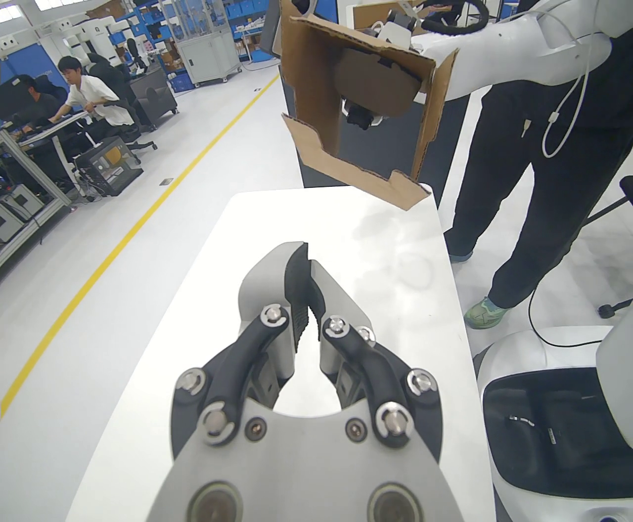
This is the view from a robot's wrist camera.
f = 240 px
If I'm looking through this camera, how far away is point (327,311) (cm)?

From the lens, point (327,311) is about 9 cm away.

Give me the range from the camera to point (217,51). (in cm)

Point (217,51) is at a depth of 415 cm.

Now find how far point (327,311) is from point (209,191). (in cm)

The direct distance between point (209,191) and point (327,311) works out to 226 cm.

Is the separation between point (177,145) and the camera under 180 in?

yes

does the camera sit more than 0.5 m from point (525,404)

yes

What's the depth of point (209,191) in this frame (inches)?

In this image, the depth of point (209,191) is roughly 81 in.

